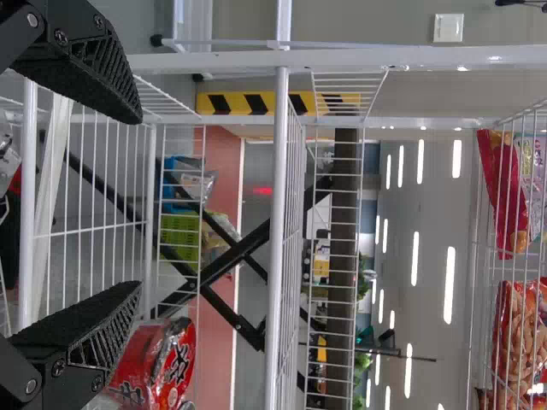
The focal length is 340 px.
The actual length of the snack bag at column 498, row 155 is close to 6.3 in.
